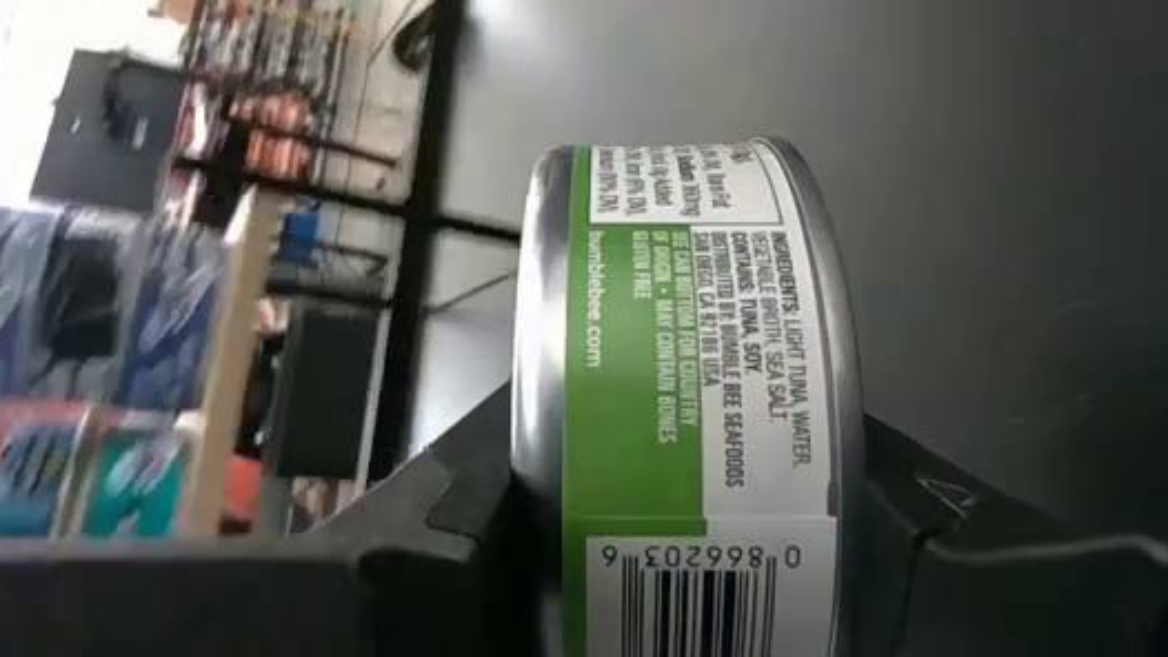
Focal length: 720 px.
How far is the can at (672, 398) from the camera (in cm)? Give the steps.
True size ≈ 3.4 cm
Edges: (514, 398), (860, 398)
Size in the image = 860 - 514 = 346 px
Depth = focal length × true size / size in the image = 720 × 3.4 / 346 = 7.1 cm
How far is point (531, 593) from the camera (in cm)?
7.1
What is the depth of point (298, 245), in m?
3.216
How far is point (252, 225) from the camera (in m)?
0.305
